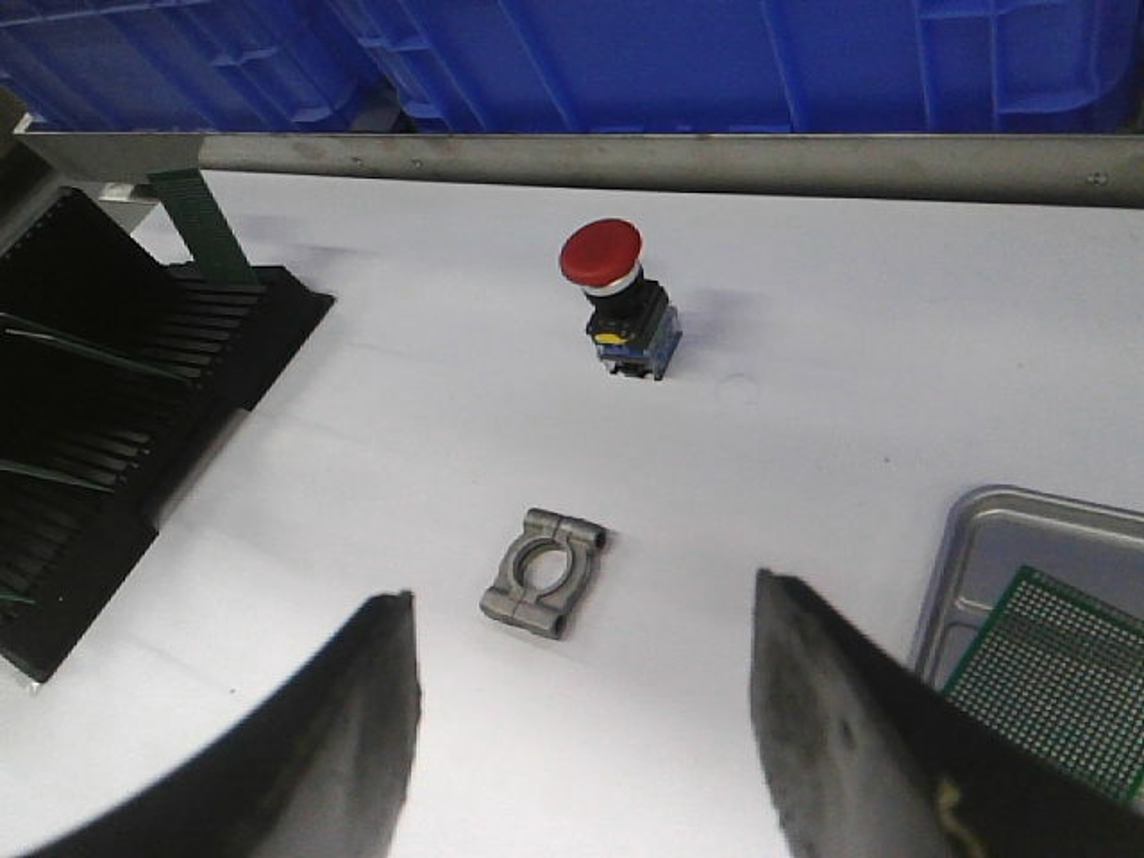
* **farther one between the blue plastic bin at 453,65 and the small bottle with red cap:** blue plastic bin
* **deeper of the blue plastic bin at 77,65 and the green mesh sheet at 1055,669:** blue plastic bin
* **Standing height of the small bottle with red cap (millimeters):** 77
